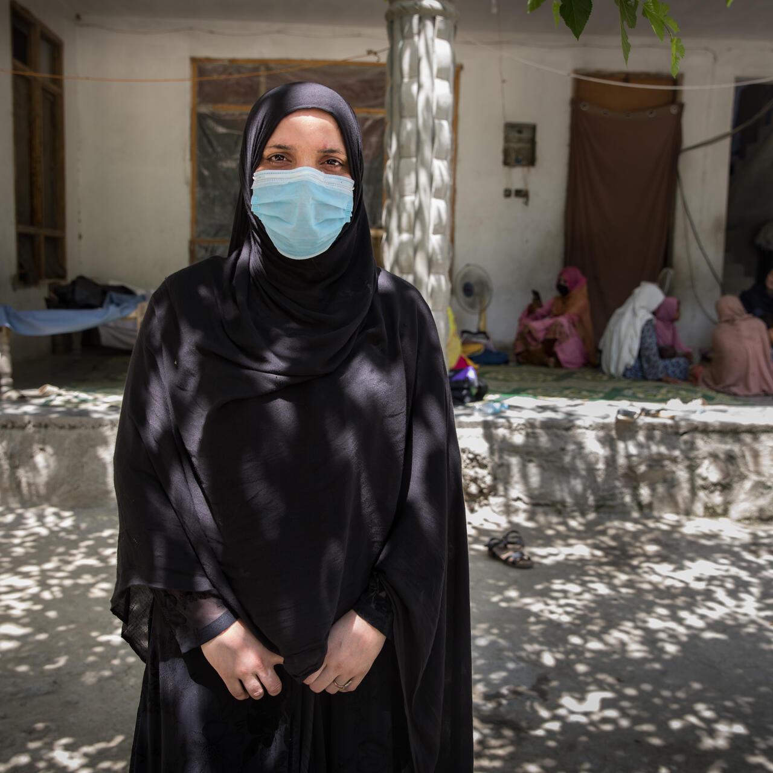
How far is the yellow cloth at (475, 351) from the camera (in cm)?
745.7
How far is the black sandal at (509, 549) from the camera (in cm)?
419.5
